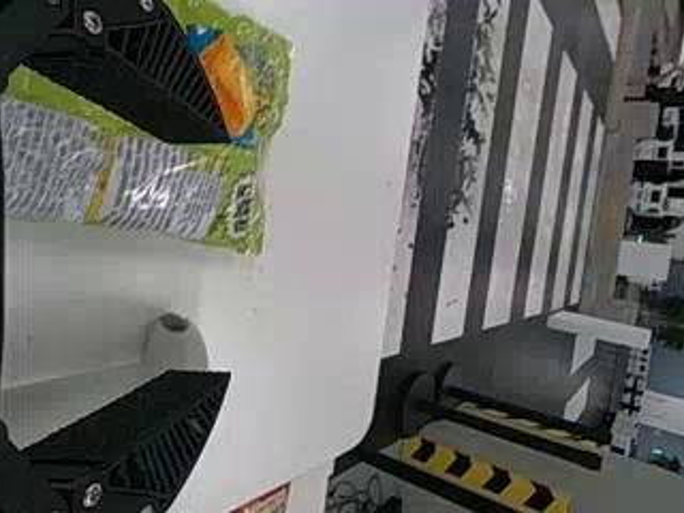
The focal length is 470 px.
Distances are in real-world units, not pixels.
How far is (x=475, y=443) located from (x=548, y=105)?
2.588 metres

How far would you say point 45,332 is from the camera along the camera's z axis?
28.8 cm

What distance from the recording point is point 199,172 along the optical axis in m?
0.298

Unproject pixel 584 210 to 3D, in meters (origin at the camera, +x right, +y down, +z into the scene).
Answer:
(2.812, -0.535, 5.101)

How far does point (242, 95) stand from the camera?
0.310 metres

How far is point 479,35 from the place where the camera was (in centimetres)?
236.0

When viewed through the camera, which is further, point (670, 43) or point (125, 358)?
point (670, 43)

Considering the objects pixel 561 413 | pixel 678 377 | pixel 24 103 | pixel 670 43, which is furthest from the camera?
pixel 678 377

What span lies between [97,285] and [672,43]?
11.314 m

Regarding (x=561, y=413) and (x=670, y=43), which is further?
(x=670, y=43)

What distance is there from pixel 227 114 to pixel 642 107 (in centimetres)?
677.4

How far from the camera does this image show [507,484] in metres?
1.998

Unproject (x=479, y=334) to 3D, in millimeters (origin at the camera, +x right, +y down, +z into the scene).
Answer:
(909, 513, 2978)

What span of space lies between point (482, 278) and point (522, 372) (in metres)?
1.580

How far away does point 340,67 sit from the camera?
0.453 meters

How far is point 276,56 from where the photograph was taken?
1.131 ft

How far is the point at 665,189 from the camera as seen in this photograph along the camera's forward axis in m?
7.483

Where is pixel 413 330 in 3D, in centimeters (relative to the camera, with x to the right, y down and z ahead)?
(35.4, 36.0, 224.9)

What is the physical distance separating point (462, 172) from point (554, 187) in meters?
1.963

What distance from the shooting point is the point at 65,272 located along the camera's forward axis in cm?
29.1

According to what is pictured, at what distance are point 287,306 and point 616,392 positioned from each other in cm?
1380.6

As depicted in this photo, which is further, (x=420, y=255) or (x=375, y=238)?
(x=420, y=255)

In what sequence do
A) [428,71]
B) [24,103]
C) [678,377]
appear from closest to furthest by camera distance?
1. [24,103]
2. [428,71]
3. [678,377]
